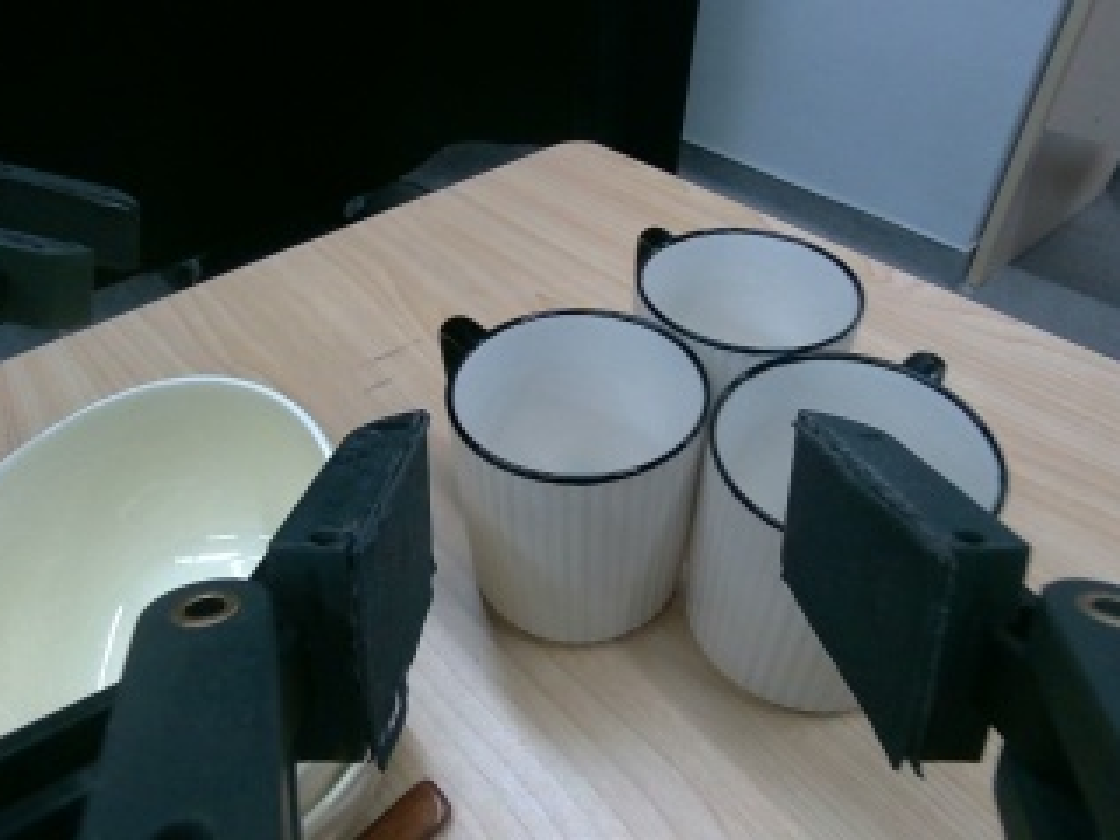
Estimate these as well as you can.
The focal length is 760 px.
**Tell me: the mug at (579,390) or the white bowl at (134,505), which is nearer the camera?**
the white bowl

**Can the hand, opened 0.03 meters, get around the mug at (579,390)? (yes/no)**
no

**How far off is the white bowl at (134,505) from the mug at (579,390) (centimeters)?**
15.7 centimeters

